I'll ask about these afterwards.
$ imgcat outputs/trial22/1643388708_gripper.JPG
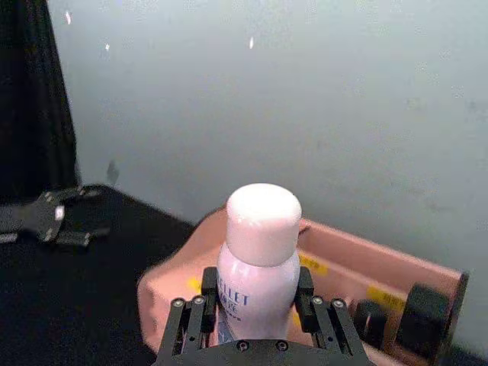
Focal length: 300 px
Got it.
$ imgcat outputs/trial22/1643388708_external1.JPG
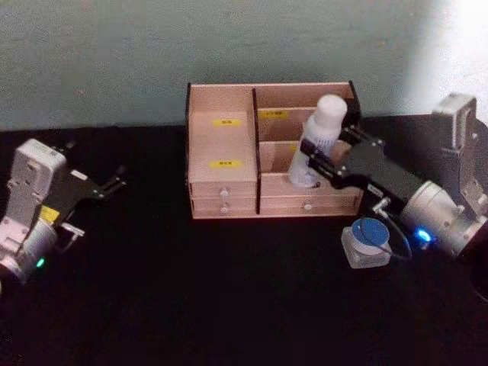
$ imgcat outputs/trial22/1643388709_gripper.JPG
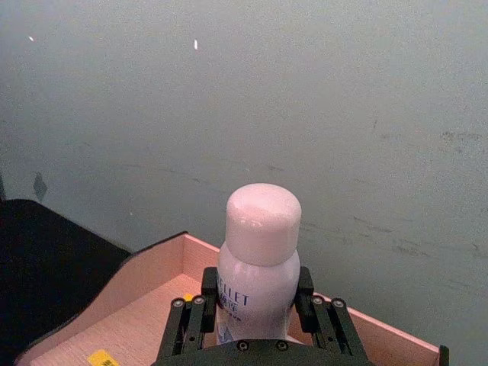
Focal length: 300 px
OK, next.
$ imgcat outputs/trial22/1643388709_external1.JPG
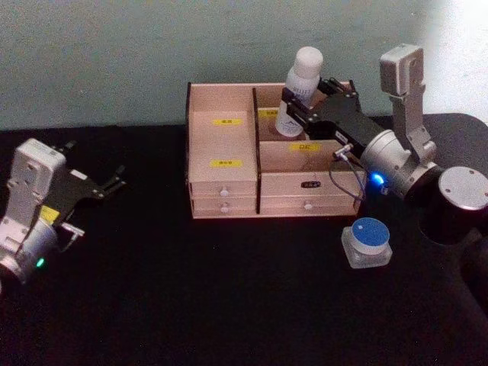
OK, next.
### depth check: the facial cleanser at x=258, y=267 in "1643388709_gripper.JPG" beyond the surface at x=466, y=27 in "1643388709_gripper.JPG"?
no

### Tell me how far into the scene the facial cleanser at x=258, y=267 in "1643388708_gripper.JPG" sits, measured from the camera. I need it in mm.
~129 millimetres

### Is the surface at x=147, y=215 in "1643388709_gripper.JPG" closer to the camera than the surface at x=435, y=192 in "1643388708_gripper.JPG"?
no

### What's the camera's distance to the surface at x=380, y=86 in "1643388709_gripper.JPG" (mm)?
~286 millimetres

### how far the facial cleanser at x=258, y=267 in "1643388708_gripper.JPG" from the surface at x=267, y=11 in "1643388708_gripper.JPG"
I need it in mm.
~419 millimetres

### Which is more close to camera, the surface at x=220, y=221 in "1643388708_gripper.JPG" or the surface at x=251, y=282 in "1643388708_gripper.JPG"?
the surface at x=251, y=282 in "1643388708_gripper.JPG"

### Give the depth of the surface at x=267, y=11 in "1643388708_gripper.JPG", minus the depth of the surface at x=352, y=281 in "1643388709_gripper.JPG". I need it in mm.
89 millimetres

